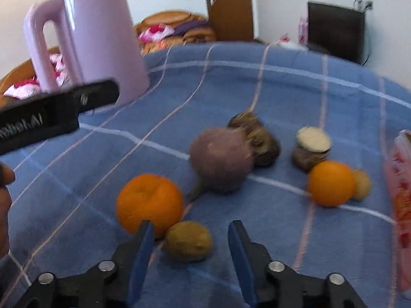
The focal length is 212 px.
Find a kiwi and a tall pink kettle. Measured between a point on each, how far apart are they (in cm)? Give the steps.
Kiwi: at (189, 241), depth ≈ 11.8 cm
Tall pink kettle: at (87, 37), depth ≈ 23.0 cm
Offset across the image ≈ 27.1 cm
Depth offset = 23.0 - 11.8 = 11.2 cm
Total distance = √(offset across the image² + depth offset²) = √(27.1² + 11.2²) = 29.3 cm
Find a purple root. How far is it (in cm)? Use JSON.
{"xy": [221, 163], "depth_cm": 13.9}
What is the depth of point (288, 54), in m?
0.244
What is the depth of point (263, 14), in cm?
273.1
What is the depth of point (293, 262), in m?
0.116
